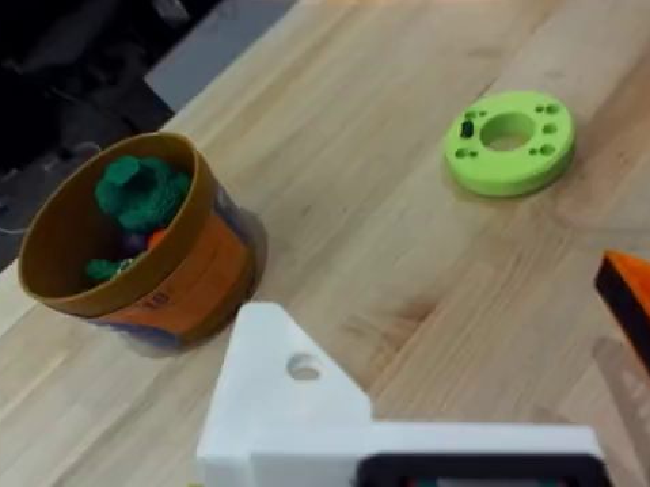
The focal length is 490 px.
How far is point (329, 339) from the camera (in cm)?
33.2
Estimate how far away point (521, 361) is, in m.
0.280
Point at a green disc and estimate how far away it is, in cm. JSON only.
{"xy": [510, 136], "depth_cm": 37.1}
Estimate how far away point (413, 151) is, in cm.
40.3
